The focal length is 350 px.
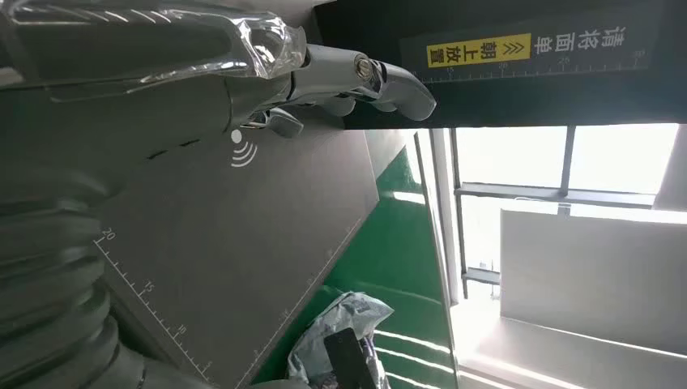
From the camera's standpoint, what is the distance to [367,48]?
0.36 meters

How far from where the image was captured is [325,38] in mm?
377

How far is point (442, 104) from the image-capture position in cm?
35.1
